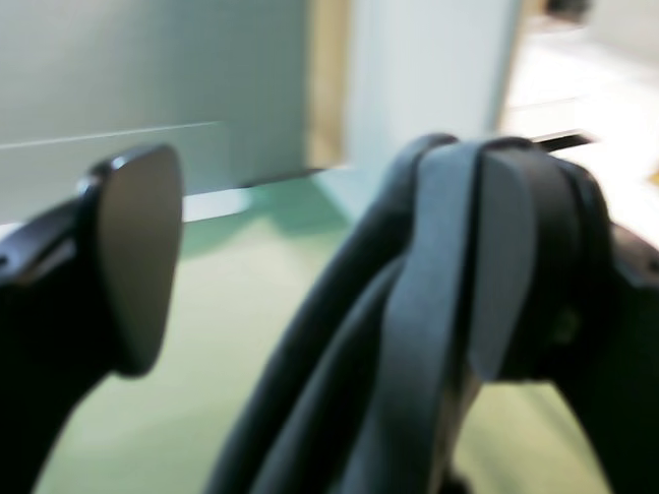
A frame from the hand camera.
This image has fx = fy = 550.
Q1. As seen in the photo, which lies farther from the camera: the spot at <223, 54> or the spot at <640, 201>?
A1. the spot at <640, 201>

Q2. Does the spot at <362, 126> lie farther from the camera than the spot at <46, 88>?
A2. yep

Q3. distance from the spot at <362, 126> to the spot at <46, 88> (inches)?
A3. around 14.8 in

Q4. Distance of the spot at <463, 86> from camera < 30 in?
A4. yep

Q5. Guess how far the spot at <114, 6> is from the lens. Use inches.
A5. around 21.8 in

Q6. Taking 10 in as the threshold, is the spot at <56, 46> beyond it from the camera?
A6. yep

